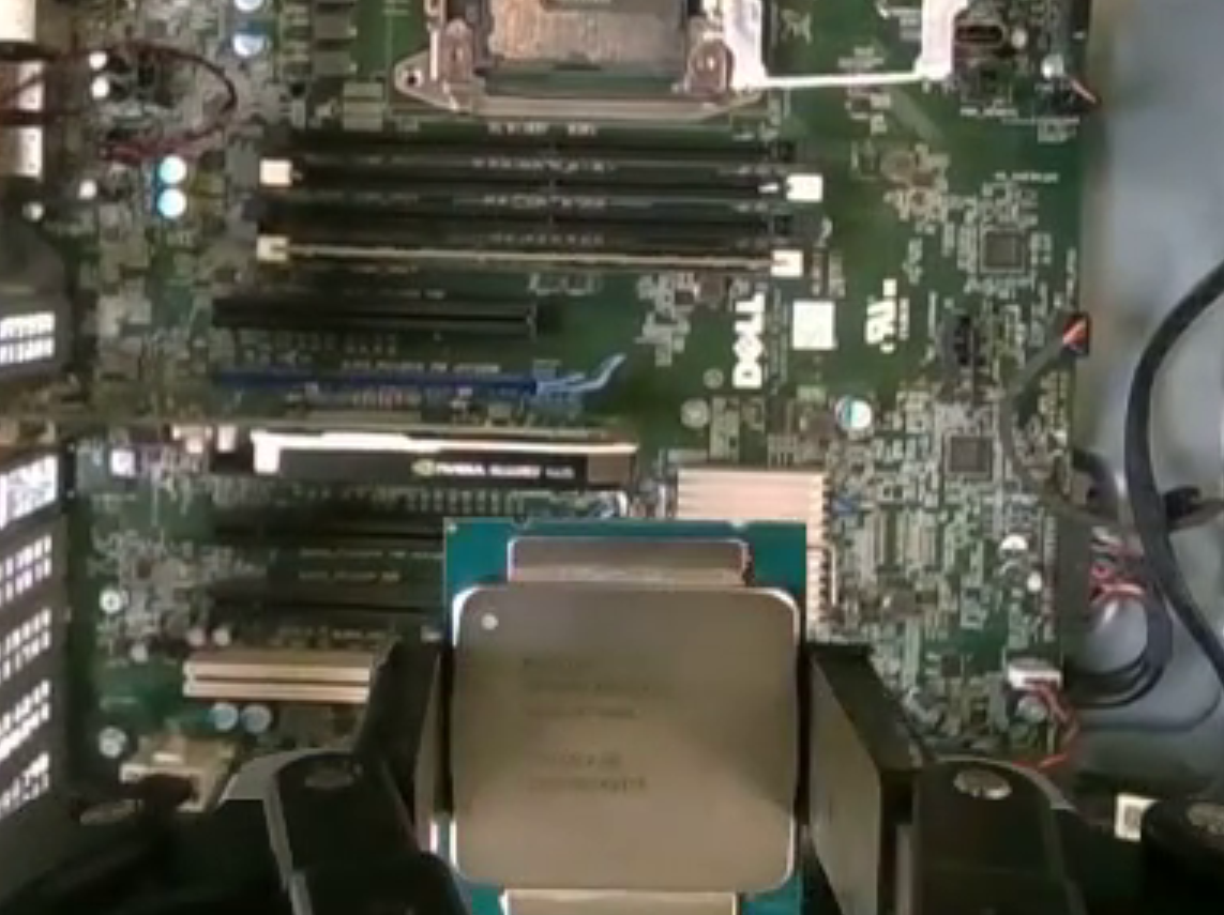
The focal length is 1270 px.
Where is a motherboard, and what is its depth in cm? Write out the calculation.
Pixel: (570, 123)
Opposite edges: (43, 221), (1074, 221)
Span in pixels = 1074 - 43 = 1031 px
True span ~ 29.3 cm
Depth = focal length * true span / span in pixels = 1270 * 29.3 / 1031 = 36.1 cm
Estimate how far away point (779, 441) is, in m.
0.362
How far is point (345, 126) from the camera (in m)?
0.359
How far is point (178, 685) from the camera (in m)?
0.364
